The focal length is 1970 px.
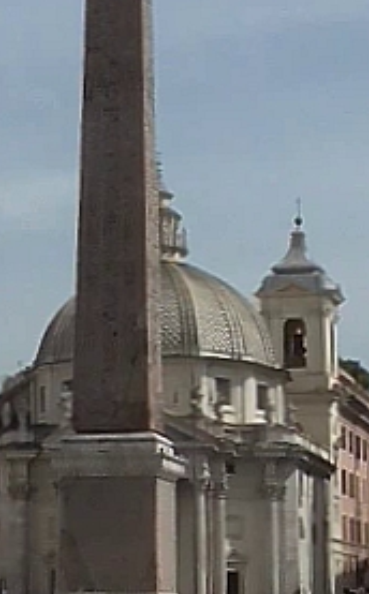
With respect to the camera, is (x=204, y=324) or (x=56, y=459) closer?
(x=56, y=459)

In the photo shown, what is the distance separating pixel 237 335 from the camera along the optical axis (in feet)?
226

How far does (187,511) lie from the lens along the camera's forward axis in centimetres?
6280

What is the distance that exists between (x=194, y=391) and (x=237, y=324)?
13.3 feet

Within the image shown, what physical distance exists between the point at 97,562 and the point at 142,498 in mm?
1058

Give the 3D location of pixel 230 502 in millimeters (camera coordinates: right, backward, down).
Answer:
(1566, -67426, 7016)

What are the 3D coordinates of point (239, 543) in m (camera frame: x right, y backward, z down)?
(1.85, -67.10, 8.36)

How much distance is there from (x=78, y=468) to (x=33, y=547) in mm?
40301

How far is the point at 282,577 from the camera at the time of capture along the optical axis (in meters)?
67.5

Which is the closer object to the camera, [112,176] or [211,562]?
[112,176]

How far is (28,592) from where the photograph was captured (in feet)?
210

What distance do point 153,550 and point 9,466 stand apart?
1603 inches

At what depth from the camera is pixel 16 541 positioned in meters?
64.8

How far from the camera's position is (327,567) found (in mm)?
75680

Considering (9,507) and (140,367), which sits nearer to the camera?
(140,367)

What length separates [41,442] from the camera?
2539 inches

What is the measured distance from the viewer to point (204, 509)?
63664mm

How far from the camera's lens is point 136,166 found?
2500 cm

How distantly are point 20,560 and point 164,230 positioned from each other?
506 inches

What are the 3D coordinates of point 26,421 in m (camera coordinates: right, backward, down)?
(-5.50, -68.59, 4.34)

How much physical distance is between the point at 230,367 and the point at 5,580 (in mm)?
10738
